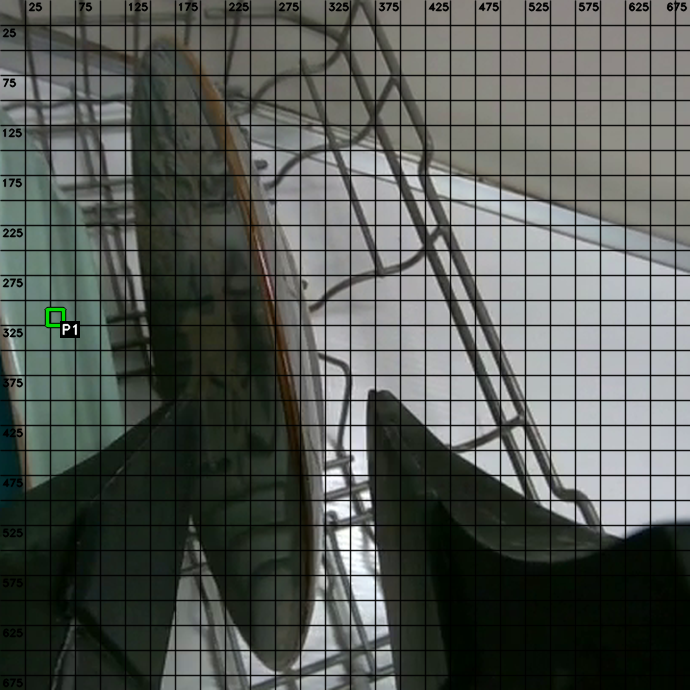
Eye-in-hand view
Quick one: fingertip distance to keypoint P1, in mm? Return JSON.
{"value_mm": 55}
